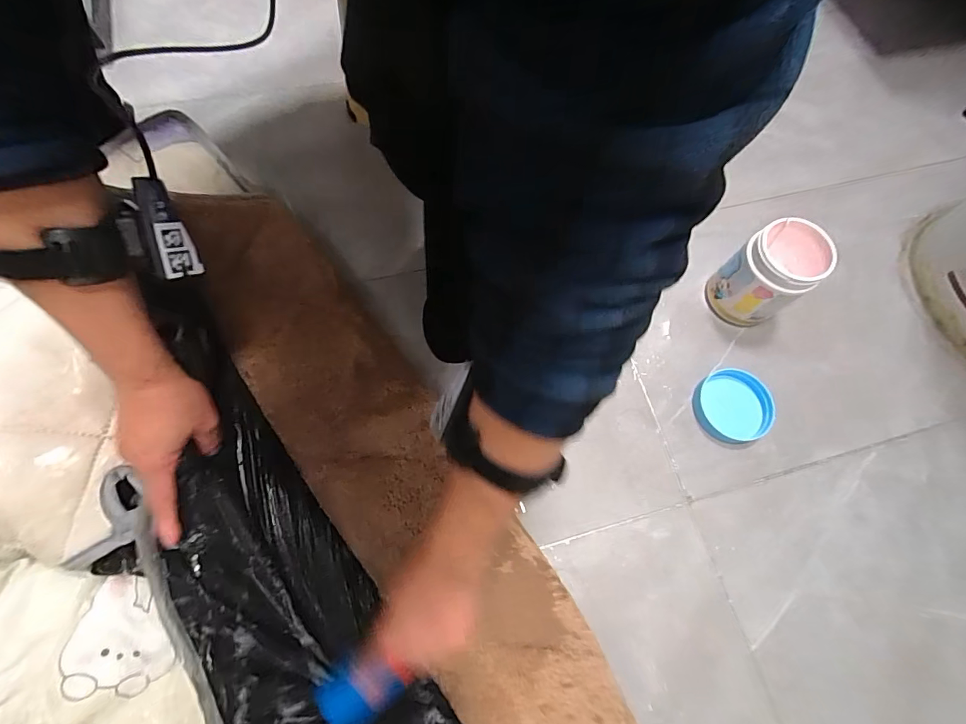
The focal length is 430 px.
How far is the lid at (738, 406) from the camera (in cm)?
56.0
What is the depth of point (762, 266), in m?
0.51
